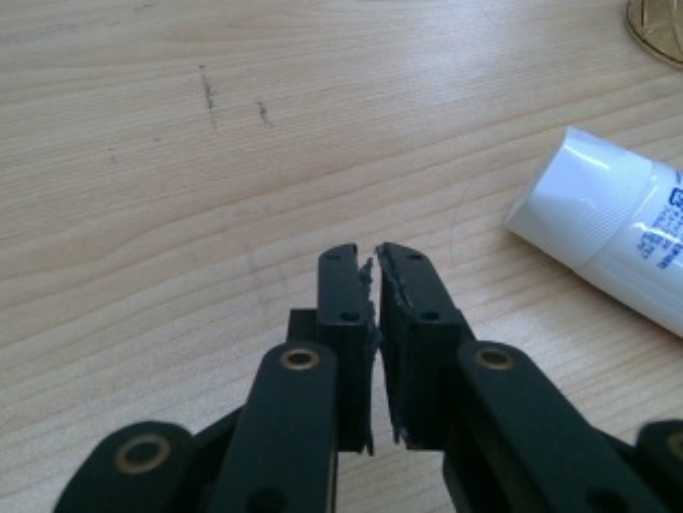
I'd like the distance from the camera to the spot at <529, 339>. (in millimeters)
150
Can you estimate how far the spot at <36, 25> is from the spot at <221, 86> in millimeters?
107
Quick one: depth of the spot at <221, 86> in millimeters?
205
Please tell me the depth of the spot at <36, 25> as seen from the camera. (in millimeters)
225
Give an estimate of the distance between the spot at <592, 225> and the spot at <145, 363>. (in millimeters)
138
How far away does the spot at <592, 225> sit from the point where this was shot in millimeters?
135
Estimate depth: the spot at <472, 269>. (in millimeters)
163
